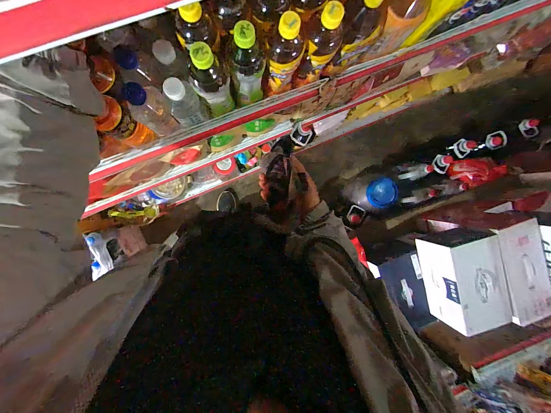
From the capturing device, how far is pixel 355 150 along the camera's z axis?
58.28 inches

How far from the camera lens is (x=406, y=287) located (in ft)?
2.83

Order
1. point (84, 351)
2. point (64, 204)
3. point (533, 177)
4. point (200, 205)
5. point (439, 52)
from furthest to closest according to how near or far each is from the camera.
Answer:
point (200, 205) → point (533, 177) → point (439, 52) → point (64, 204) → point (84, 351)

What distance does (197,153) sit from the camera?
0.77 meters

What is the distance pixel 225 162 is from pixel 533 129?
167.2 cm

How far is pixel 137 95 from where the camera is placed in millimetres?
424

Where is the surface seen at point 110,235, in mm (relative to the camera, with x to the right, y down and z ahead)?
(-783, 138, 1152)

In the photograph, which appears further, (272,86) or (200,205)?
(200,205)

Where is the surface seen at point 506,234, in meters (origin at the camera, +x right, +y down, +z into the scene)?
(0.687, 0.084, 0.723)

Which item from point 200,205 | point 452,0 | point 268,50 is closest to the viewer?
point 268,50

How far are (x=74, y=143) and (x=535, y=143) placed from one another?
171.6cm

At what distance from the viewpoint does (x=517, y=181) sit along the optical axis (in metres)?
1.04

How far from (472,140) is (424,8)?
1.20m

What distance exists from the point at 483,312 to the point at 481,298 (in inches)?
1.57

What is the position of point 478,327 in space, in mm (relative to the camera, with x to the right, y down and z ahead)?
(594, 354, 712)

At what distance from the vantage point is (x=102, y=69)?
384 mm

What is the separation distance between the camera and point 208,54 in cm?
34.5

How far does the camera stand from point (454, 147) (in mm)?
1392

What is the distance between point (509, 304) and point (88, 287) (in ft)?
3.41

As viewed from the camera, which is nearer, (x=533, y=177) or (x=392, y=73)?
(x=392, y=73)

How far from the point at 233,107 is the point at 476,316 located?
0.89m

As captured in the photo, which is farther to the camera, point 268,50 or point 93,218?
point 93,218

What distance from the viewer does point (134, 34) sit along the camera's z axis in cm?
37.4
